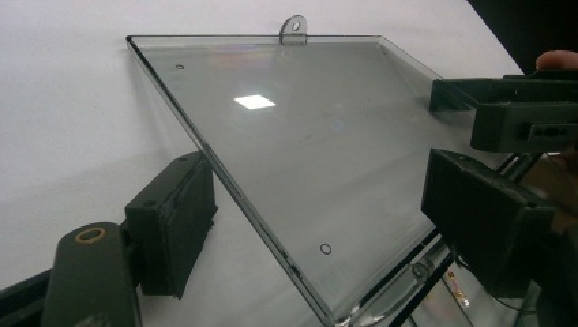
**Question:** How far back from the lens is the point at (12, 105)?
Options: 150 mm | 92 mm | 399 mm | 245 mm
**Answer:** 92 mm

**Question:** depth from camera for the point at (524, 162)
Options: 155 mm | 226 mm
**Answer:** 155 mm

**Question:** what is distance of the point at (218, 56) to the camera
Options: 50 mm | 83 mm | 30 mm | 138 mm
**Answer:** 138 mm

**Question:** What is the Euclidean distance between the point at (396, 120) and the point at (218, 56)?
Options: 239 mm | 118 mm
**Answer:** 118 mm

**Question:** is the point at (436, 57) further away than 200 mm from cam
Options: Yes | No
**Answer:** Yes

